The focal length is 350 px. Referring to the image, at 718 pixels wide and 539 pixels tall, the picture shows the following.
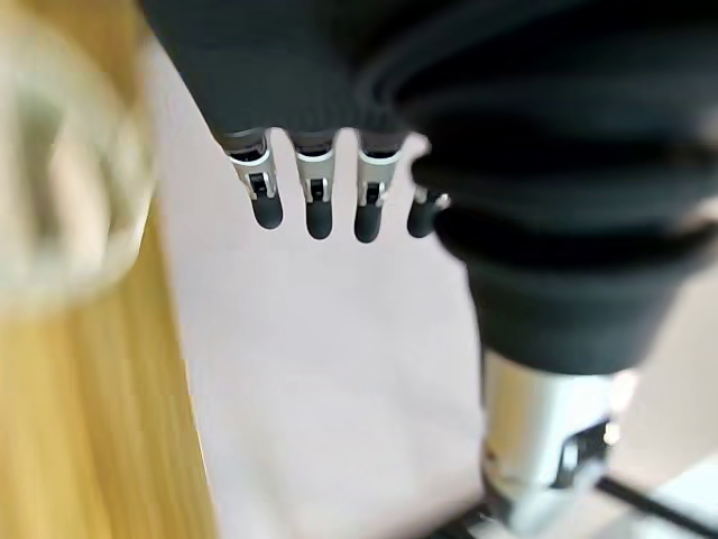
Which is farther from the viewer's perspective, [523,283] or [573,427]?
[573,427]

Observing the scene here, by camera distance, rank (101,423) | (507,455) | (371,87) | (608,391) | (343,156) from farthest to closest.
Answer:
1. (343,156)
2. (101,423)
3. (507,455)
4. (608,391)
5. (371,87)

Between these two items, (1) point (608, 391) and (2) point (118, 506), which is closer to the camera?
(1) point (608, 391)

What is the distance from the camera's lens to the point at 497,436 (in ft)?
0.361

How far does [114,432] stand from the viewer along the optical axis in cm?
19.6

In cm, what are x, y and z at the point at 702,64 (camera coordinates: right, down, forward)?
(3.8, -2.5, 3.8)

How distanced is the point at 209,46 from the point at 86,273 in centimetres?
18.9

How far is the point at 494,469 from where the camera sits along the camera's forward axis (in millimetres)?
120

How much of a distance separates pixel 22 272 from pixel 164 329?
0.241 ft

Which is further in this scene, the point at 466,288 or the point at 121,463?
the point at 466,288

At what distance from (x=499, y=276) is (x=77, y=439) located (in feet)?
0.762

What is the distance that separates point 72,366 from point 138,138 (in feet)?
0.437

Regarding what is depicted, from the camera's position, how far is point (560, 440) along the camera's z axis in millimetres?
99

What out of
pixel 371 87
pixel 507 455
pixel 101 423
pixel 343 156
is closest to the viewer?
pixel 371 87

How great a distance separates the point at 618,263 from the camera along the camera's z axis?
0.057m

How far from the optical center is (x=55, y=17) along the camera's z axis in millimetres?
180

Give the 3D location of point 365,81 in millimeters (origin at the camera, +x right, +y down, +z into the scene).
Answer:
(0, -38, 63)

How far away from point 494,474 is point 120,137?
0.818ft

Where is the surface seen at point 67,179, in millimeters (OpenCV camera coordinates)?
(-159, -60, 185)

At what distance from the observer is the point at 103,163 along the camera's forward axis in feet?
0.632

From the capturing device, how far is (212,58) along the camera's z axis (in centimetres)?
6.4

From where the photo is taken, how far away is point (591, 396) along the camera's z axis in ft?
0.285

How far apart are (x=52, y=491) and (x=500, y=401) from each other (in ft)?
0.755
